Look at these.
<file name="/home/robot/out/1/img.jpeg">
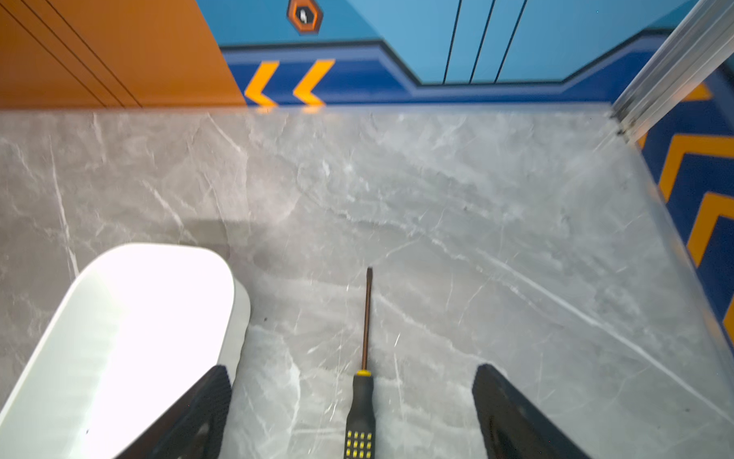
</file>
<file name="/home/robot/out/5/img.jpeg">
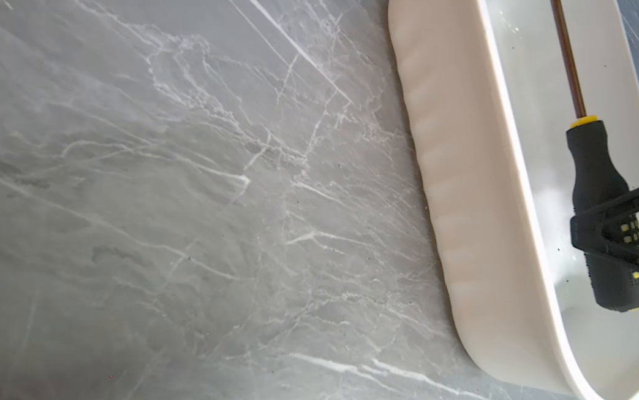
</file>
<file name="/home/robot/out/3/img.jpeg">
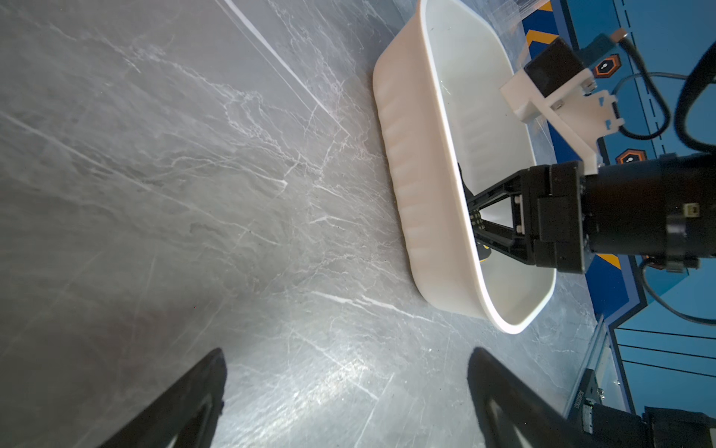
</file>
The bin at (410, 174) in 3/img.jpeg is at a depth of 19.1 cm.
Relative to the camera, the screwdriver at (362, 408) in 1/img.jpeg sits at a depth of 23.5 cm.
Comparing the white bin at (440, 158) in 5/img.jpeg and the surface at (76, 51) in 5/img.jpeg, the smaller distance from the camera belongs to the surface at (76, 51) in 5/img.jpeg.
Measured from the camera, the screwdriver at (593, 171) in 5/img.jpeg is 20.1 cm away.
